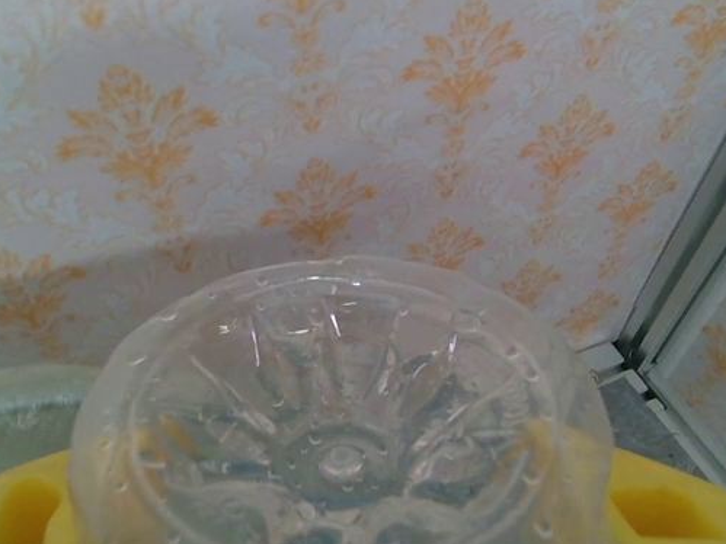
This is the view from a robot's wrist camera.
The real-world distance between the surface at (245, 38) and the surface at (24, 358) is approximately 0.192 meters.
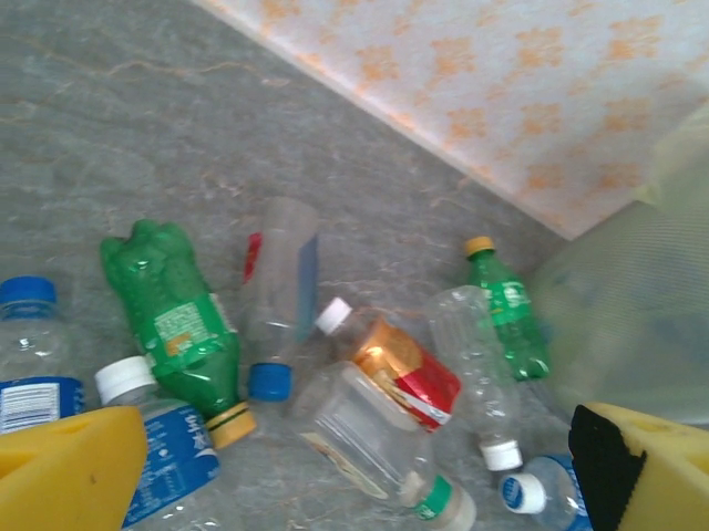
The real-world distance between the surface at (136, 471) and the surface at (408, 382) is approximately 0.270 meters.
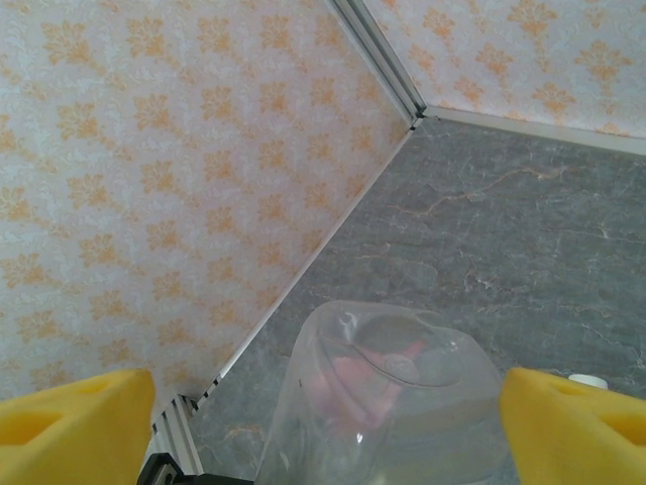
The real-world distance between the surface at (58, 403) and the surface at (478, 255) is approximately 0.510 meters.
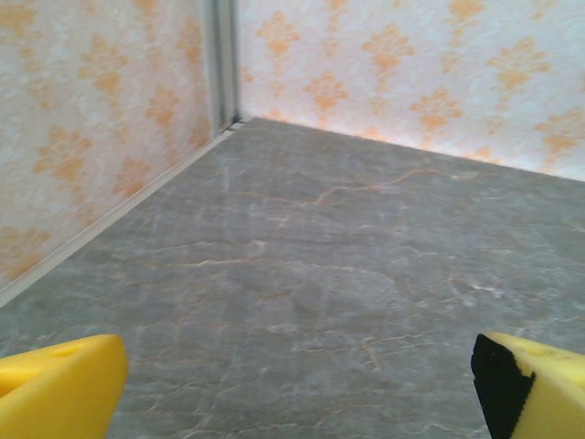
The real-world distance between the surface at (180, 287) and the surface at (57, 404) is approximately 0.175 meters.
